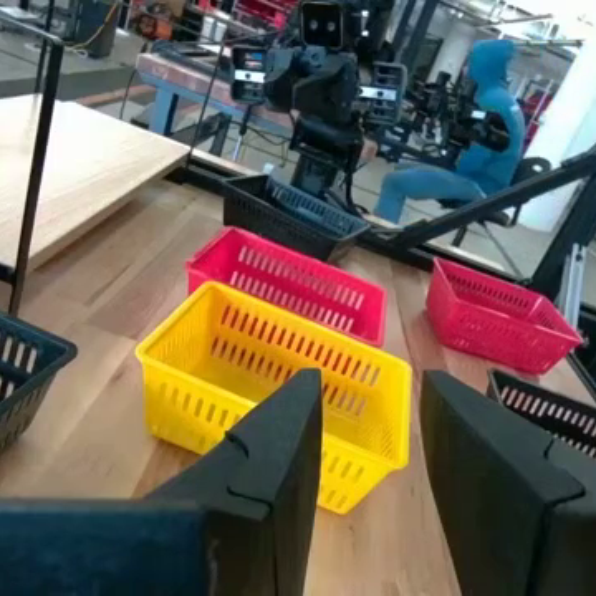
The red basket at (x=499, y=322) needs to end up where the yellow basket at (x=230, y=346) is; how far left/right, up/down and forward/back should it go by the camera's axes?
left: 23.8 centimetres, down: 1.2 centimetres and back: 14.9 centimetres
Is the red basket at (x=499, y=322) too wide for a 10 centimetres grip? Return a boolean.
true
